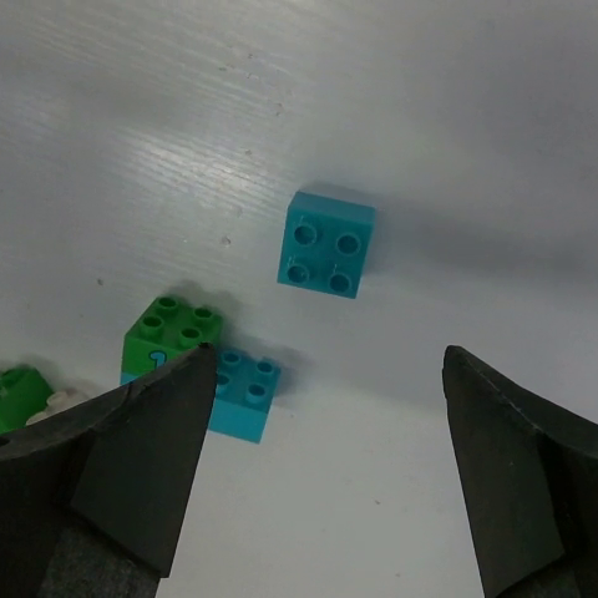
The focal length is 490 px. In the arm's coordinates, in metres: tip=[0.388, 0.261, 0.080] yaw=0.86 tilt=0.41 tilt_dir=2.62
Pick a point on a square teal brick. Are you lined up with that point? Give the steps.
Square teal brick: at (328, 231)
Spot straight below the gripper: (341, 294)
Error right in the image ≈ -0.005 m
Error up in the image ≈ 0.025 m
Image right, in the arm's axes = (cos(yaw), sin(yaw)) = (cos(0.86), sin(0.86)) = (0.652, 0.758)
Image up, in the arm's axes = (-sin(yaw), cos(yaw)) = (-0.758, 0.652)
Move = error right × image right + error up × image up = -0.005 × (0.652, 0.758) + 0.025 × (-0.758, 0.652) = (-0.022, 0.013) m
New position = tip + move = (0.388, 0.261) + (-0.022, 0.013) = (0.366, 0.274) m
Length of the move = √((-0.022)² + 0.013²) = 0.026 m
Lined up (within 0.02 m)? 0.026 ≥ 0.02, so no
